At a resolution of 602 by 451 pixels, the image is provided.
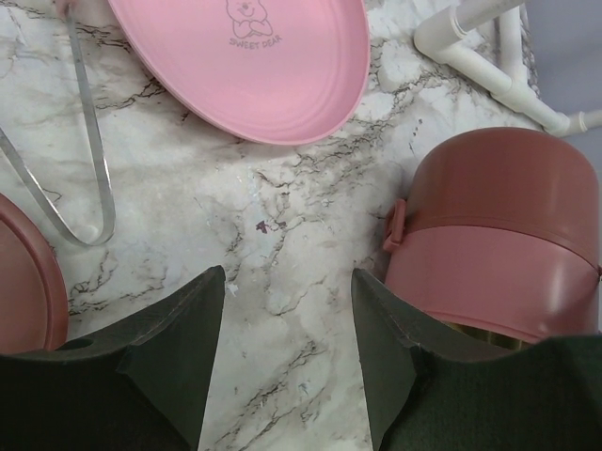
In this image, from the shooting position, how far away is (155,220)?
21.0 centimetres

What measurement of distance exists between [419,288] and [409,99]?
0.216 m

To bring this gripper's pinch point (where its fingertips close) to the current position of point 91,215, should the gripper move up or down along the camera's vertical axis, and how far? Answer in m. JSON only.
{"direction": "up", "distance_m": 0.026}

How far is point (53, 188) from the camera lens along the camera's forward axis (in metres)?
0.180

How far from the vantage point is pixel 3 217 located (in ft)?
0.517

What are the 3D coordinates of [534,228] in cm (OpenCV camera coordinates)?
(14.4, -0.1, 22.9)

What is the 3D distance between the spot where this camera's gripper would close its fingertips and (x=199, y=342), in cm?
4.7

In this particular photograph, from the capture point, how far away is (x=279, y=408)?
0.827 ft

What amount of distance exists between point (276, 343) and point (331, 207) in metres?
0.113

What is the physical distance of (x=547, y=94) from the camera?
0.618 metres

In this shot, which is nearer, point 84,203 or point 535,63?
point 84,203

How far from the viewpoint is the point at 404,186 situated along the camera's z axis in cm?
35.8

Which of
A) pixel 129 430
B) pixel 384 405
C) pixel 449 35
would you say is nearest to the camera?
pixel 129 430

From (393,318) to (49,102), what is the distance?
0.195 metres

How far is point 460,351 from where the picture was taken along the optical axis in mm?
68

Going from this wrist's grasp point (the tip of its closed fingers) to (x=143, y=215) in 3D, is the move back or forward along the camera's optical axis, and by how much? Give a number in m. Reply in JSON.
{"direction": "forward", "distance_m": 0.057}

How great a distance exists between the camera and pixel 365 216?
0.320m

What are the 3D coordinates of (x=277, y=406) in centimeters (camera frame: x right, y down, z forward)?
(-1.8, 12.1, 25.1)

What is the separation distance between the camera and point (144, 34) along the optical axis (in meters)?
0.209

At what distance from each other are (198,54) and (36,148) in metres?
0.110

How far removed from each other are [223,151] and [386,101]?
185 mm

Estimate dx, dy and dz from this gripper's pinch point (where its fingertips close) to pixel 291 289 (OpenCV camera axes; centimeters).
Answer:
(-0.3, 2.4, 11.7)

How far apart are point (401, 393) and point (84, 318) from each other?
0.171 m

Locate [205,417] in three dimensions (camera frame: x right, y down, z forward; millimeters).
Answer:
(-59, 113, 219)

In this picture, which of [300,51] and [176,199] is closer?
[176,199]

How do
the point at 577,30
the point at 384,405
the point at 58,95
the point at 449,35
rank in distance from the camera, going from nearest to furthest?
the point at 384,405 < the point at 58,95 < the point at 449,35 < the point at 577,30
